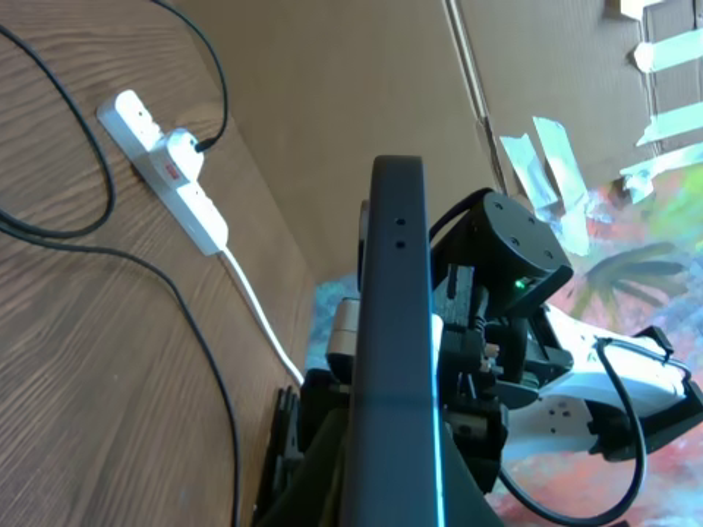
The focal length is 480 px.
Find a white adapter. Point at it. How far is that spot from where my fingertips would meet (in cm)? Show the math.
Where the fingertips would meet: at (359, 433), depth: about 9.5 cm
White adapter: at (163, 154), depth: about 49.8 cm
Forward = object depth - fingertip depth = 49.8 - 9.5 = 40.3 cm
Right of the fingertips: about -21.1 cm
Down from the fingertips: about -15.0 cm
Distance = sqrt(forward^2 + right^2 + down^2) = sqrt(40.3^2 + (-21.1)^2 + (-15.0)^2) = 47.9 cm
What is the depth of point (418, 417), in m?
0.065
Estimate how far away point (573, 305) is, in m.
1.123
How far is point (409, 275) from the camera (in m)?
0.085
